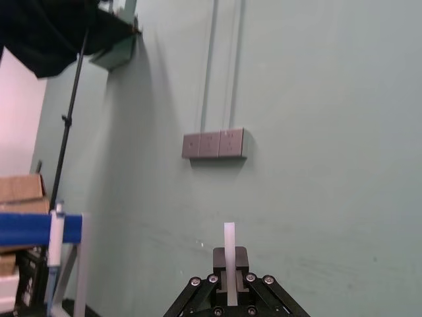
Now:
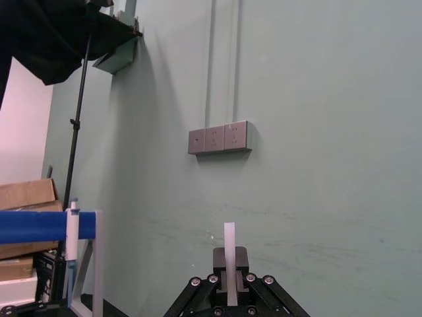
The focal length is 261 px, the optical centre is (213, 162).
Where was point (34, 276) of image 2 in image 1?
[16, 274]
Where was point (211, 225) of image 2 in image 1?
[202, 232]
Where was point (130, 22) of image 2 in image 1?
[130, 19]
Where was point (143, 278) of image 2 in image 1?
[129, 282]
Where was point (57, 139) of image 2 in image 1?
[48, 133]
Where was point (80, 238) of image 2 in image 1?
[64, 242]
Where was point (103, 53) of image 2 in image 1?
[99, 49]
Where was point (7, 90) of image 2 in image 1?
out of view
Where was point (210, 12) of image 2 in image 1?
[211, 15]
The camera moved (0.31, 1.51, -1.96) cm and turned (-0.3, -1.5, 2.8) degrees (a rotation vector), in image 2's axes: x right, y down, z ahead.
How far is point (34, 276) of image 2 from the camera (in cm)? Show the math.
Match in image 1: (16, 274)
Lens distortion: small
With the camera's turn undone = (16, 274) rotated by (0.3, 1.5, -2.8) degrees = (32, 279)
Parallax in y = 279 - 276 = 3 px, too small to triangulate
Estimated depth ~ 152.6 cm
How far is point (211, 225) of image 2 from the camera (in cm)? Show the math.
Match in image 1: (202, 232)
Lens distortion: small
With the camera's turn undone = (202, 232) rotated by (0.3, 1.5, -2.8) degrees = (212, 231)
Parallax in y = 231 - 225 = 6 px, too small to triangulate
Estimated depth ~ 89.0 cm
